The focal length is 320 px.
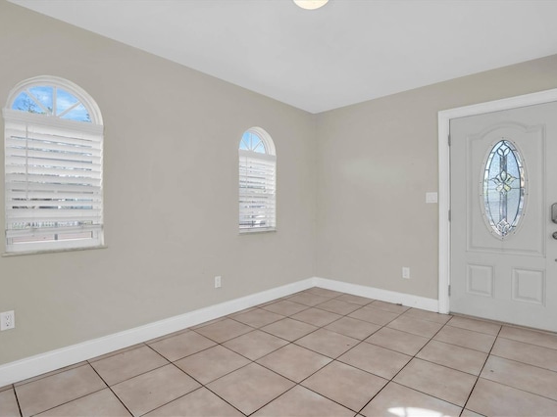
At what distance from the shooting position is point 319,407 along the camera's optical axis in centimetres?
188

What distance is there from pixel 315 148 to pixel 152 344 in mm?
3309

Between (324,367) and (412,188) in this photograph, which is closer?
(324,367)

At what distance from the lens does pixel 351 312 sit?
3568 millimetres

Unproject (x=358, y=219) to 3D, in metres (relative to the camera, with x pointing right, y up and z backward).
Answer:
(1.08, -0.15, -4.24)

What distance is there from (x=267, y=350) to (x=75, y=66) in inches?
108

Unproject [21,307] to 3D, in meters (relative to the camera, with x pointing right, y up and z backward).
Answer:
(-1.79, -0.69, -2.21)

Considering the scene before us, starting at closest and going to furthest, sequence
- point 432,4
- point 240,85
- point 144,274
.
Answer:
point 432,4 < point 144,274 < point 240,85

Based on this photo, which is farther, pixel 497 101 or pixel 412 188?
pixel 412 188

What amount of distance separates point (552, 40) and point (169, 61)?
336cm

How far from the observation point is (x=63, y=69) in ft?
7.87

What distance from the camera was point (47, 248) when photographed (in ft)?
7.68

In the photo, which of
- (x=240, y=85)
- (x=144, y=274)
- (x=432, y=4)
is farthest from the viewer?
(x=240, y=85)

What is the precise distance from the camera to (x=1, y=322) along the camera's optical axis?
2136 mm

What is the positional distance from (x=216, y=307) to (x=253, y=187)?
147cm

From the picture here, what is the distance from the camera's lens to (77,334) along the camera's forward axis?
2458 mm

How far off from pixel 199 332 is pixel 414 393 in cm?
192

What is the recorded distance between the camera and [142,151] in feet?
9.33

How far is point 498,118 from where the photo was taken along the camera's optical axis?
10.4ft

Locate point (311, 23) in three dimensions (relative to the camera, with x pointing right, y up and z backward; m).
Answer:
(0.25, 1.40, -2.39)

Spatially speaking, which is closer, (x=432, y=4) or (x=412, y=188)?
(x=432, y=4)

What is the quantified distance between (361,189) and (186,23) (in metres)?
2.81

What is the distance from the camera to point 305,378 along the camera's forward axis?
2.21 meters
